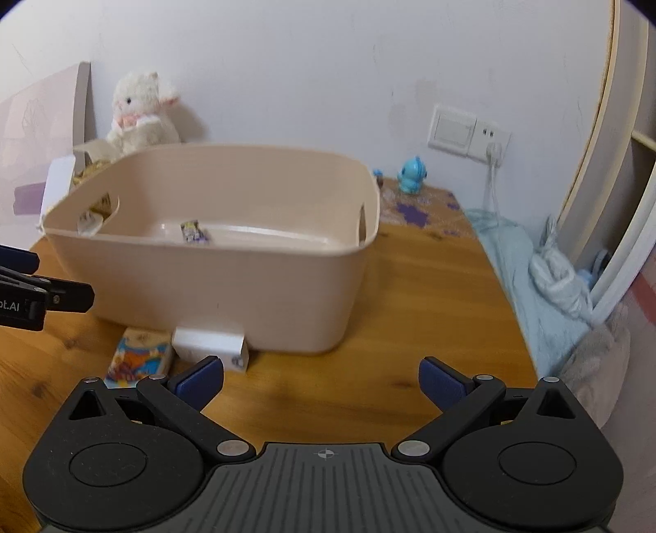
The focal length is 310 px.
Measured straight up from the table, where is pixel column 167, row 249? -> 11.6 cm
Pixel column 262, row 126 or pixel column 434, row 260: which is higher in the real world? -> pixel column 262, row 126
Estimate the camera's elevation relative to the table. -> 22.0 cm
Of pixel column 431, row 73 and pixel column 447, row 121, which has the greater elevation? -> pixel column 431, row 73
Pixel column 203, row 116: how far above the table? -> 10.2 cm
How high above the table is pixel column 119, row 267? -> 9.4 cm
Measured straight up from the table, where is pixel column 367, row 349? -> 0.0 cm
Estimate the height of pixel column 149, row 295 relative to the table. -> 6.8 cm
